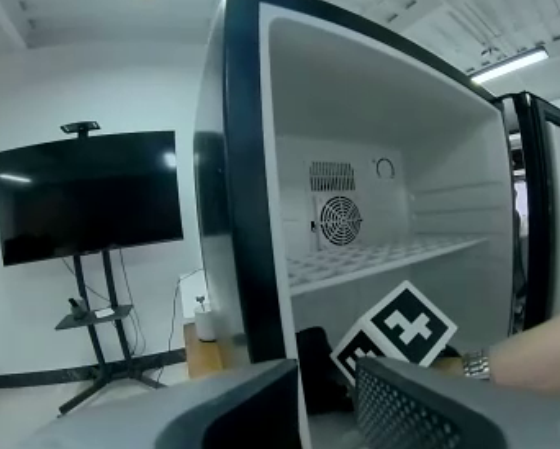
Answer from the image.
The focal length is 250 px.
Query: Estimate the camera's range to the surface at (380, 156). Report lengths in mm. Roughly is fine. Don't use digits.
Result: Four hundred thirty-eight millimetres
Query: What's the camera's distance to the surface at (115, 331), in mm? Roughly is fine. Don't use digits.
Result: One thousand six hundred fifty-seven millimetres
Query: How far into the scene is the surface at (99, 164), counting from the camera, in mm? Roughly is fine. Don't use digits.
Result: One thousand four hundred eight millimetres
Query: Depth estimate for the surface at (392, 366), please. Report lengths in mm. Roughly is fine. Don't use digits.
Result: Eighty-three millimetres
